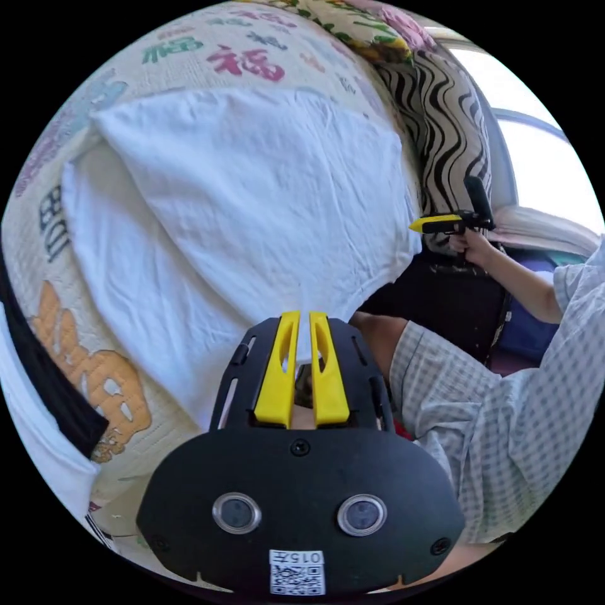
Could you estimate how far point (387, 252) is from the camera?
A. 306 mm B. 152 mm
A
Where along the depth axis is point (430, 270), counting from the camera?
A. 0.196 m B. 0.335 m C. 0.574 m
C
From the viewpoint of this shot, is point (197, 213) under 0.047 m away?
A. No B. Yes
A
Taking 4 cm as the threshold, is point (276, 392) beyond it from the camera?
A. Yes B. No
A
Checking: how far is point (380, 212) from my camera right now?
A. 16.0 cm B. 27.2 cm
B
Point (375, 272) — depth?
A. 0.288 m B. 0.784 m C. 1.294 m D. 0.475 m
A
